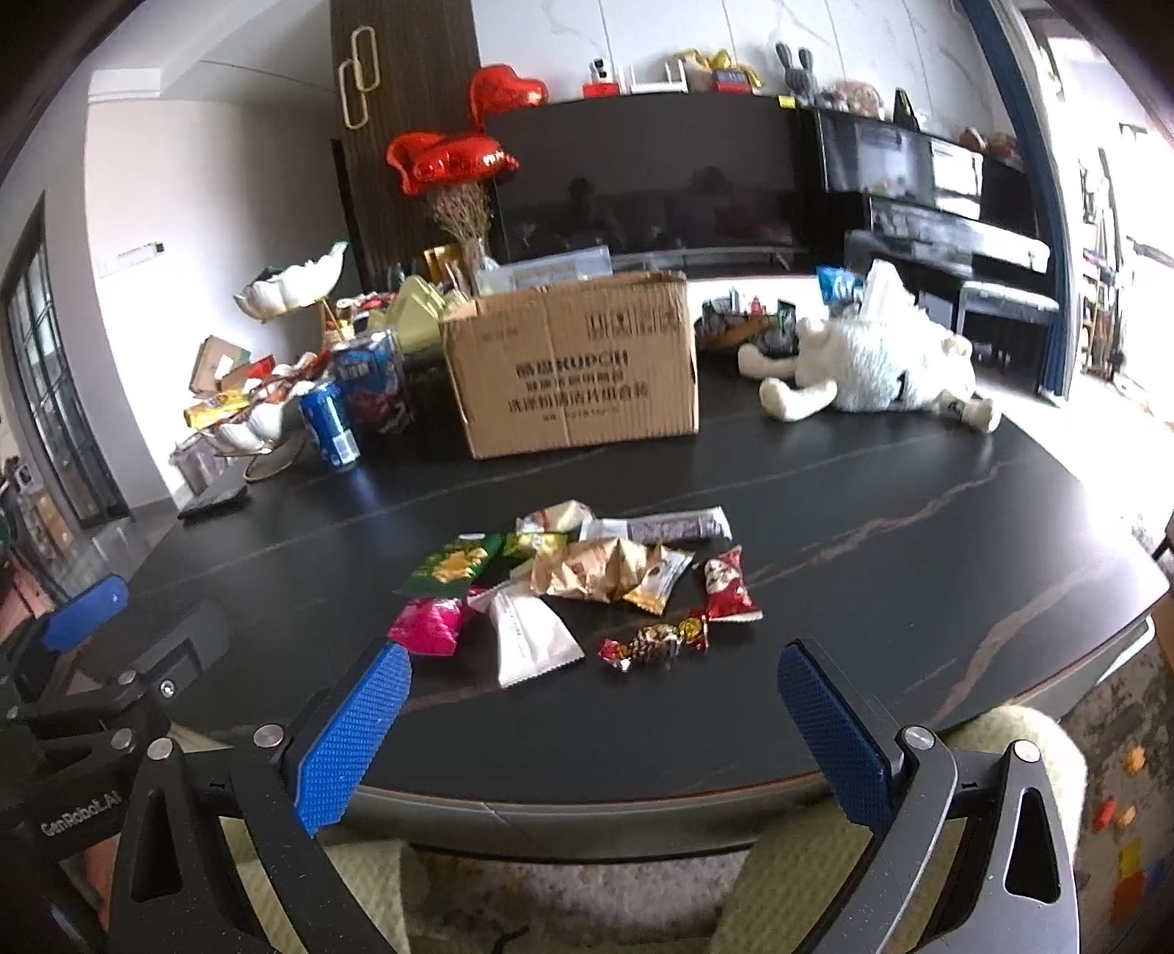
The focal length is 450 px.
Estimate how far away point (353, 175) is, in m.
1.37
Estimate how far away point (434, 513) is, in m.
0.40
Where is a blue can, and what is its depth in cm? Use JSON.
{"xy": [323, 412], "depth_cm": 46.0}
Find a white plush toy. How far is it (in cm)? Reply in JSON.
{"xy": [882, 359], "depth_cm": 40.2}
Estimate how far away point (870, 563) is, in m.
0.27
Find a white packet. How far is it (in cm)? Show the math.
Pixel: (536, 641)
Edge pixels: (509, 586), (543, 673)
Size in the image = √((543 - 509)² + (673 - 586)²) = 93 px
Actual size ≈ 5.6 cm
Depth = focal length × actual size / size in the image = 450 × 5.6 / 93 = 27.1 cm
